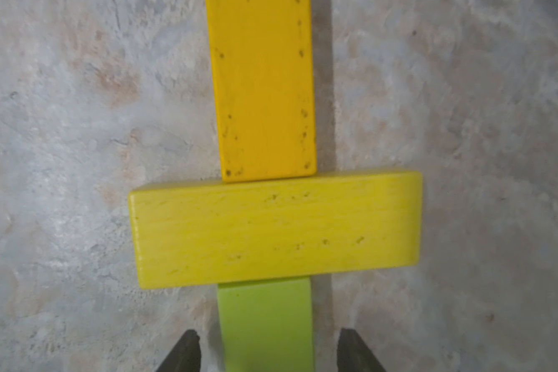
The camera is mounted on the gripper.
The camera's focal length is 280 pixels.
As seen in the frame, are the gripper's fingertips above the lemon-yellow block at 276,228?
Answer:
no
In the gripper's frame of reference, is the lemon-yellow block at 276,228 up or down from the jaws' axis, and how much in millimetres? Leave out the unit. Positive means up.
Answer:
+35
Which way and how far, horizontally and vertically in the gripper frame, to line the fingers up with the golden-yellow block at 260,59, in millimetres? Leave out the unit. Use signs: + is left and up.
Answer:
(+3, +81)
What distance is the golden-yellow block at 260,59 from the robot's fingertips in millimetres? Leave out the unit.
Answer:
85
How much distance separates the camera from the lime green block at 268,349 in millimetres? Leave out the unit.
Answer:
95
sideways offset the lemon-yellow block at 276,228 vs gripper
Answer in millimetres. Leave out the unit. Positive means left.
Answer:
-2
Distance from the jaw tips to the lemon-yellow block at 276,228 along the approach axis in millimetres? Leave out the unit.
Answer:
12
